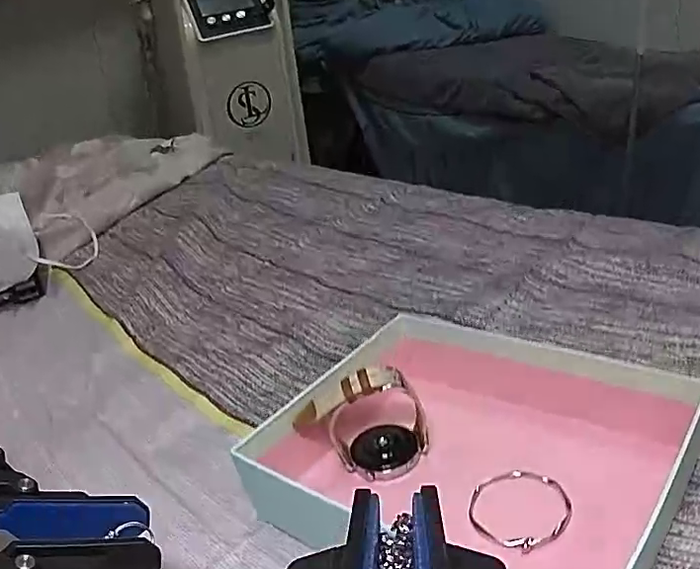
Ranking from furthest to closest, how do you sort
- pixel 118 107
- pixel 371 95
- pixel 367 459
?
pixel 118 107, pixel 371 95, pixel 367 459

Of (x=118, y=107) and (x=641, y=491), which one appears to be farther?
(x=118, y=107)

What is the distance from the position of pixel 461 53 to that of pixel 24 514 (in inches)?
65.74

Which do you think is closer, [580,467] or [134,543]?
[134,543]

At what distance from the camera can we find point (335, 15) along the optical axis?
1.98m

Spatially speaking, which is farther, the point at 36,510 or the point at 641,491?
the point at 641,491

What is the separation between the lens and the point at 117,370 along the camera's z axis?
18.08 inches

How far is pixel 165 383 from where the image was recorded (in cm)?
43.9

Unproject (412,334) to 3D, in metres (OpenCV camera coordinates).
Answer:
(0.040, 0.032, 0.384)

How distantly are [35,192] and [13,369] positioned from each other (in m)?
0.38

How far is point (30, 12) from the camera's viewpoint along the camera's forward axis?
68.48 inches

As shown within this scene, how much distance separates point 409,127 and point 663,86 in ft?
2.63

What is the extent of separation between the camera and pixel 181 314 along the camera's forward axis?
0.53m

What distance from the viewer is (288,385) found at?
42.2cm

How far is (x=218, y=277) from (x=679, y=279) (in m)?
0.42

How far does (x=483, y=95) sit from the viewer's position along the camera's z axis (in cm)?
122.5

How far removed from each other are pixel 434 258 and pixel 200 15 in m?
1.34

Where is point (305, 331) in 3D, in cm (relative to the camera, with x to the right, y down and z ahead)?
(-3.5, 3.6, 47.5)

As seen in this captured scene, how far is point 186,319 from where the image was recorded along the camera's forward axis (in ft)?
1.71

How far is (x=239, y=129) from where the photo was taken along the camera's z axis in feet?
5.57

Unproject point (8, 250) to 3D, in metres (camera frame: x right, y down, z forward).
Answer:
(-0.358, -0.044, 0.564)

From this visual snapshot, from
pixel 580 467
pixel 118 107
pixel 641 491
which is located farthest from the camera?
pixel 118 107

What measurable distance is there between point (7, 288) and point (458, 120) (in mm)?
1045
